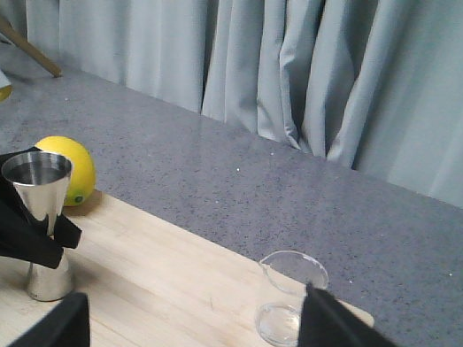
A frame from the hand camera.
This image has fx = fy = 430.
Comparing distances from the fingertips to the jigger seen at (37,174) and to the lemon seen at (83,176), the shorter one belongs to the jigger.
